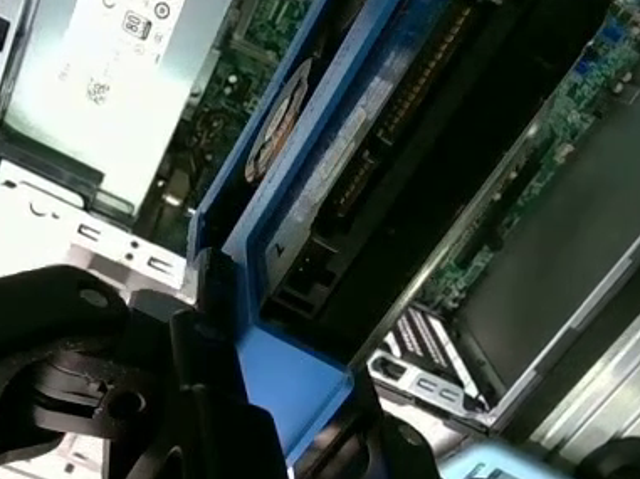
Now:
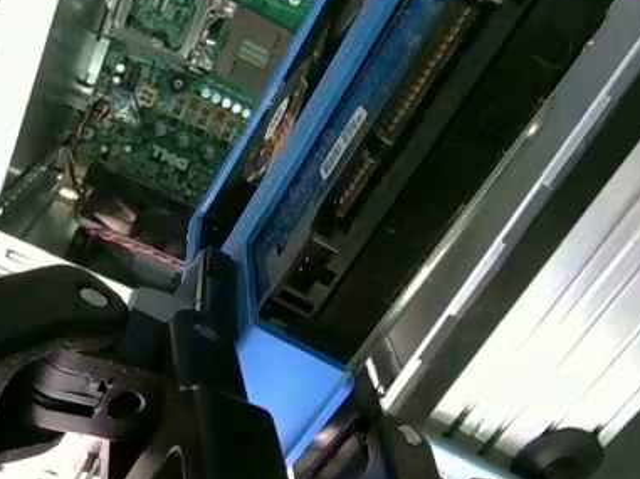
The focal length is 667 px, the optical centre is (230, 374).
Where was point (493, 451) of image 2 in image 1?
[557, 458]
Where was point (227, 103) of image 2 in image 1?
hidden
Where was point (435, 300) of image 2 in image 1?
[547, 313]
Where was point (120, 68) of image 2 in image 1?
[232, 79]
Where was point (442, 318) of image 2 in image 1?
[561, 331]
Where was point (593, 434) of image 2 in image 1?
out of view
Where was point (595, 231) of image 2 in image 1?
out of view
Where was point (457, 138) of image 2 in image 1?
moved
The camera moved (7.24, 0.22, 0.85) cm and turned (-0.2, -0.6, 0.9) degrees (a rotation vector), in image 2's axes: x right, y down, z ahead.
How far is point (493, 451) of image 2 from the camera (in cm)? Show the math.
In image 1: (557, 458)
Lens distortion: small
With the camera's turn undone = (557, 458) rotated by (0.2, 0.6, -0.9) degrees = (567, 451)
Shift in x = 567 - 493 = 74 px
Pixels from centre = 567 - 230 = 337 px
Depth = (focal length · move right - pixels from centre · move ahead) / shift = (667 · 7.24 - 337 · 0.85) / 74 = (4829.08 - 286.45) / 74 = 4542.63 / 74 = 61.4 cm
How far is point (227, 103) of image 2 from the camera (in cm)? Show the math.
In image 1: hidden, so can't triangulate
Depth by eye ≈ 43.0 cm
